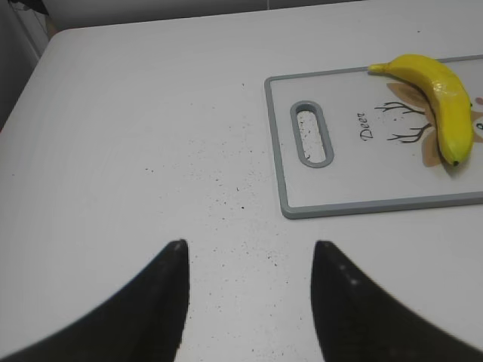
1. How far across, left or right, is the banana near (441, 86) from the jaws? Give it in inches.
Close to 8.8 inches right.
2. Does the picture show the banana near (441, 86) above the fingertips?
Yes.
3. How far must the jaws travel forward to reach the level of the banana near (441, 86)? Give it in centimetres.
33.6 centimetres.
